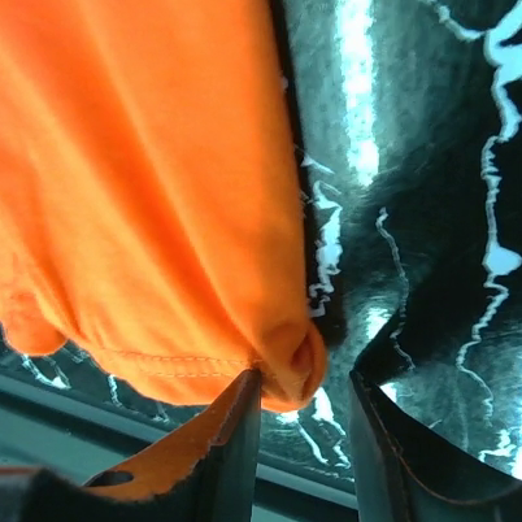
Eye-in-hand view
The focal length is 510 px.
Is the orange t-shirt near (94,188) located at the right of the gripper, in this picture?
A: Yes B: No
B
Work out how far the orange t-shirt near (94,188) is from the camera's viewpoint.
A: 4 centimeters B: 13 centimeters C: 8 centimeters
B
